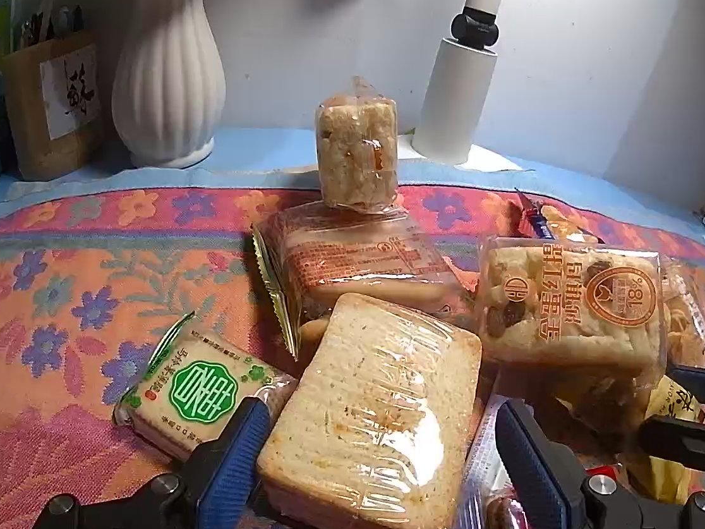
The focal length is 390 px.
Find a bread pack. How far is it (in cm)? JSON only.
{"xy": [362, 457], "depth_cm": 9.9}
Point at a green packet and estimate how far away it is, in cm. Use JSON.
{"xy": [197, 377], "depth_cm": 12.3}
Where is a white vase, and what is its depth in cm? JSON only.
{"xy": [169, 89], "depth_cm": 20.9}
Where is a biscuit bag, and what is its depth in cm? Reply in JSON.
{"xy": [355, 126], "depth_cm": 15.1}
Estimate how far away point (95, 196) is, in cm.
19.3
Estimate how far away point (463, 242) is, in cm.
22.3
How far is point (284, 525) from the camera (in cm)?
11.0
